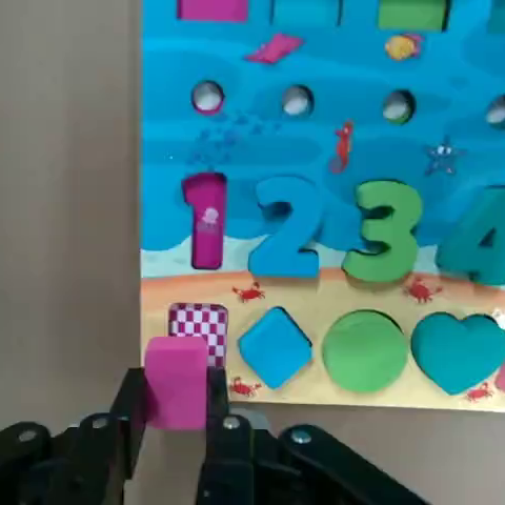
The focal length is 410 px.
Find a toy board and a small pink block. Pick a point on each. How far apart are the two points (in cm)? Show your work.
Toy board: at (339, 173), depth ≈ 15.3 cm
Small pink block: at (175, 362), depth ≈ 14.6 cm
Difference across the image ≈ 9.2 cm
Depth difference = 15.3 - 14.6 = 0.7 cm
Straight-line distance = √(difference across the image² + depth difference²) = √(9.2² + 0.7²) = 9.2 cm
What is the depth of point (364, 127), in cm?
14.9
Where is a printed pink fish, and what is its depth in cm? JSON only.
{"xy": [280, 46], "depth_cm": 14.4}
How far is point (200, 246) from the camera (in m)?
0.16
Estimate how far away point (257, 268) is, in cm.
15.8
